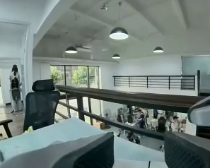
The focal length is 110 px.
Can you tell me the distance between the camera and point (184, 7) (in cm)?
274.7

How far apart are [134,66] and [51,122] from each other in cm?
649.8

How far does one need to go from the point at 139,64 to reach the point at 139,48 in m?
1.05

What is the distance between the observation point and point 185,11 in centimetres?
295.0

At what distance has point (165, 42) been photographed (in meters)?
5.27

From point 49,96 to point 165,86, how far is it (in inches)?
245.58

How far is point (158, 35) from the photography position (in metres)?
5.43

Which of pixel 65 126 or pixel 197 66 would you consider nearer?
pixel 65 126

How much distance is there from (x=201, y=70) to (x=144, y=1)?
5141 mm

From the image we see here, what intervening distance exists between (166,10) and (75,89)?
14.577ft

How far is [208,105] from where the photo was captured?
4.19 inches

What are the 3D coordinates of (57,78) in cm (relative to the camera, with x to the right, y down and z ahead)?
(-260.7, -32.0, 601.0)

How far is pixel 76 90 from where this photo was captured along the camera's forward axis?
108.2 centimetres

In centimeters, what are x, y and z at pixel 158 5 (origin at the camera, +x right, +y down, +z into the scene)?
(174.0, -291.5, 304.4)

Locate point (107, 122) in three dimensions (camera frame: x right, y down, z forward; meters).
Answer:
(0.008, 0.298, 0.818)

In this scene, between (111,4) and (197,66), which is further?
(197,66)

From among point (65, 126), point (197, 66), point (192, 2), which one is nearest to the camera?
point (65, 126)

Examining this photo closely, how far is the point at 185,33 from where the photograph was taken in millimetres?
4387

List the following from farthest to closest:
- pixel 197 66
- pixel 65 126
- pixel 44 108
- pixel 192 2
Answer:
pixel 197 66 > pixel 192 2 > pixel 44 108 > pixel 65 126

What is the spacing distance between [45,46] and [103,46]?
2.96m

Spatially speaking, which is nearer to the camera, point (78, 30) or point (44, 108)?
point (44, 108)

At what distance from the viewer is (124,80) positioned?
746.1 centimetres

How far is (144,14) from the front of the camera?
3604 mm
